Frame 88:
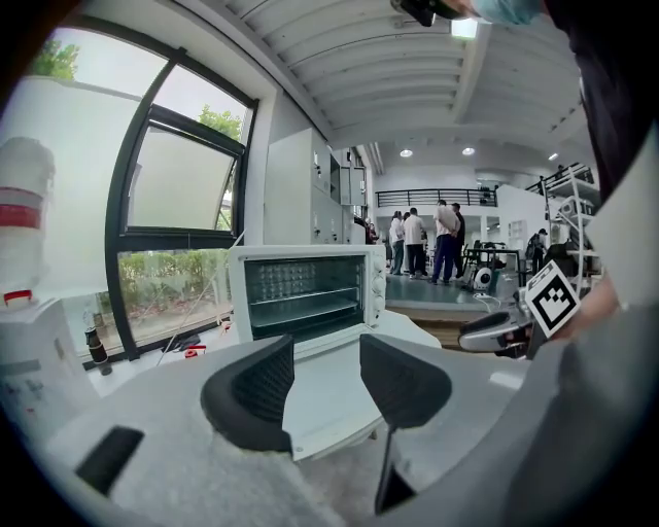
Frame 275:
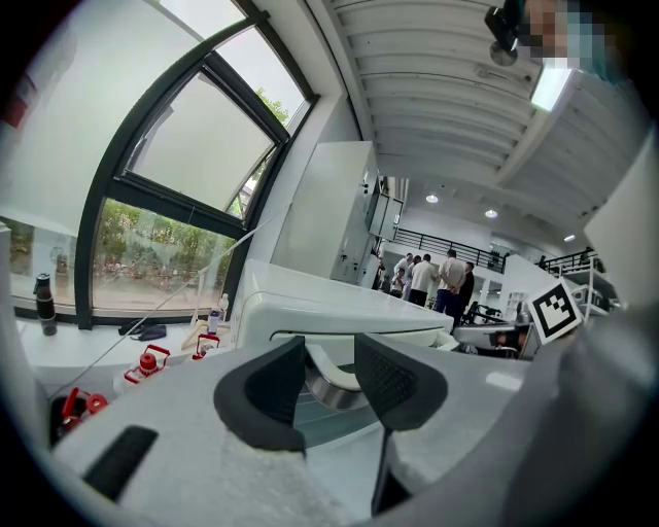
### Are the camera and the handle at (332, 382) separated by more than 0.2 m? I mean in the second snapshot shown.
No

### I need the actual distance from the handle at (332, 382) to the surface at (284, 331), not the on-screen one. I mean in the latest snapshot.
Somewhere around 0.05 m.

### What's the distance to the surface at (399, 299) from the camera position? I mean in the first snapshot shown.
2.04 m from the camera.

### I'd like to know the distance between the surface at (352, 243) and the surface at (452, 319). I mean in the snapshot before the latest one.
About 1.46 m.

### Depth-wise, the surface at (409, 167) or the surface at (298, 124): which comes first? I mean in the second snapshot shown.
the surface at (298, 124)

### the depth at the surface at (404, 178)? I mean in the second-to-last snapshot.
Roughly 5.50 m from the viewpoint.

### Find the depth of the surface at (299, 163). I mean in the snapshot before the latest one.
Close to 0.95 m.

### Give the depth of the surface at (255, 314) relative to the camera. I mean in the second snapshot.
About 0.09 m.

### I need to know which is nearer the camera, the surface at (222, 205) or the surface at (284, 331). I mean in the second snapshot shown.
That would be the surface at (284, 331).

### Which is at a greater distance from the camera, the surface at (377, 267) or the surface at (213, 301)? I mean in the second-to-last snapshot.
The surface at (213, 301) is deeper.

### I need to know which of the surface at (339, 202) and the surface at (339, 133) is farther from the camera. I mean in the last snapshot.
That's the surface at (339, 133).

